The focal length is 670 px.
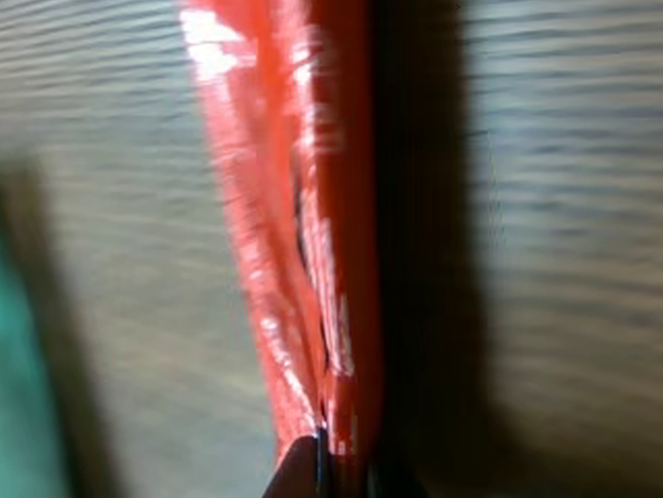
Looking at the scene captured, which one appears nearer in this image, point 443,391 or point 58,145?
point 443,391

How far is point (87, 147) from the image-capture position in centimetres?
13.0

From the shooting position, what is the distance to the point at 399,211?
89mm

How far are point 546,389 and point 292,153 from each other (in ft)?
0.143

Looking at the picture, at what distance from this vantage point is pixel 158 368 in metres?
0.136

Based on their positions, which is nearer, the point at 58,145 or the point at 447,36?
the point at 447,36

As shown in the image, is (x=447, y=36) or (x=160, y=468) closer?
(x=447, y=36)

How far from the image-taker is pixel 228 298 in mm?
116

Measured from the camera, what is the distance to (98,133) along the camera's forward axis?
0.126 m

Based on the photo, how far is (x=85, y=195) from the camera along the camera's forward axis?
135 millimetres

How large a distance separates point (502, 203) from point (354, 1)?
0.100 ft

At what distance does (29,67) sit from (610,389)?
0.122 meters

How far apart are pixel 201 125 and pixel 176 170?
0.011m

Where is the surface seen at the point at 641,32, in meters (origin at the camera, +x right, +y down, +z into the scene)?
(0.031, -0.022, 0.065)

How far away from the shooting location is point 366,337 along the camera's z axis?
0.087 m

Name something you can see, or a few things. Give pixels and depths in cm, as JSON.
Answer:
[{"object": "red sachet", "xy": [294, 164], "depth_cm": 8.7}]

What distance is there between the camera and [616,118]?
68 mm

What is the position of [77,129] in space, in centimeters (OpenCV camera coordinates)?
(-4.9, -2.3, 13.0)
